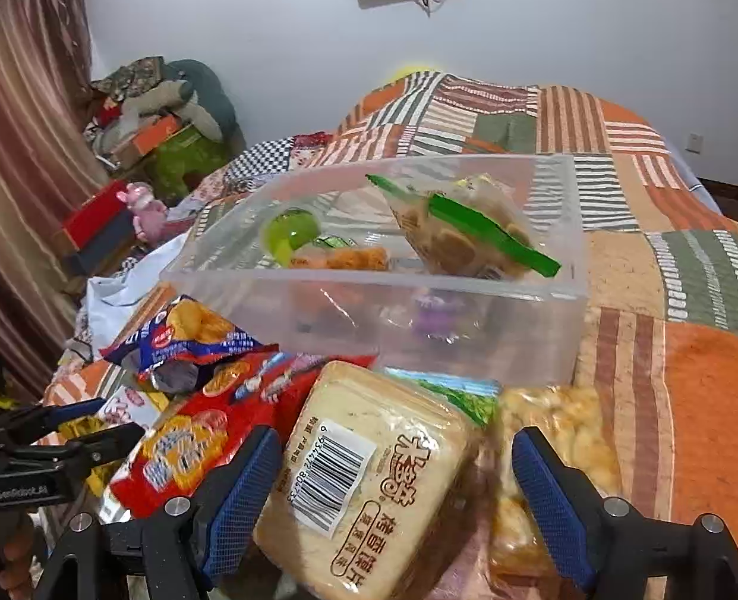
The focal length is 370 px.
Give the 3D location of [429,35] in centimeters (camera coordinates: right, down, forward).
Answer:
(21.4, -107.3, 118.6)

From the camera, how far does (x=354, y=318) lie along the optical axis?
17.4 centimetres

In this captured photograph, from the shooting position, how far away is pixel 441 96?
0.597 metres

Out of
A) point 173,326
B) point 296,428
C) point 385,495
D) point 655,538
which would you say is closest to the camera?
point 655,538

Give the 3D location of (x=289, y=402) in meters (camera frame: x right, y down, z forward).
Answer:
(-0.029, 0.036, 0.125)

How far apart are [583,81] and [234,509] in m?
1.688

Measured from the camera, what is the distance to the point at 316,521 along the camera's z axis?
9.6 cm

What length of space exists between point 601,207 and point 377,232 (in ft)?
0.816

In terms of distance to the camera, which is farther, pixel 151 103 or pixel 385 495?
pixel 151 103

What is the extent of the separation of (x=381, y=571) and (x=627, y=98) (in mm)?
1754

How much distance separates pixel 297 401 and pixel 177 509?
0.207ft

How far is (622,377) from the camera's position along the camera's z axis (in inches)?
6.34

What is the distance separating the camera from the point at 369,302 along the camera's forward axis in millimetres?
160

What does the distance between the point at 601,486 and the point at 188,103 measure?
1.878 metres

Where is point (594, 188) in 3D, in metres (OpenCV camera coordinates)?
(0.281, -0.150, 0.390)

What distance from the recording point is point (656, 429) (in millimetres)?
127

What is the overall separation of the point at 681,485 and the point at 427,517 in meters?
0.123

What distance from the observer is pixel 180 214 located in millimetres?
1001

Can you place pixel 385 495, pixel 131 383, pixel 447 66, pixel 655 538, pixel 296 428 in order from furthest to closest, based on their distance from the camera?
pixel 447 66 > pixel 131 383 > pixel 296 428 > pixel 385 495 > pixel 655 538

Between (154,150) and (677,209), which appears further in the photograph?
(154,150)

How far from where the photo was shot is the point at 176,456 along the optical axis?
0.407ft

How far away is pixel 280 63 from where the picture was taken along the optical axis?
4.532ft

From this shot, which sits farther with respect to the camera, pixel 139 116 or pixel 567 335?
pixel 139 116
